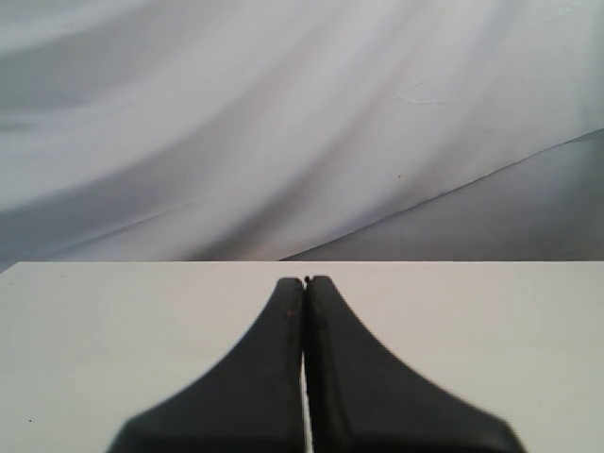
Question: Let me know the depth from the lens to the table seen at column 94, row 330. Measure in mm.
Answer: Depth: 548 millimetres.

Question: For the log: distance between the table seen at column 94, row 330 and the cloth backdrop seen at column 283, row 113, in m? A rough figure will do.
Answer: Around 0.51 metres.

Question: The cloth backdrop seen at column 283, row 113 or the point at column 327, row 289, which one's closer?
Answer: It's the point at column 327, row 289.

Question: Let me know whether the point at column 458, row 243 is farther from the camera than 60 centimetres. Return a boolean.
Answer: true

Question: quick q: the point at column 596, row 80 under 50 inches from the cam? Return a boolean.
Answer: true

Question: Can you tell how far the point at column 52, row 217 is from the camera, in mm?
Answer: 934 millimetres or so.

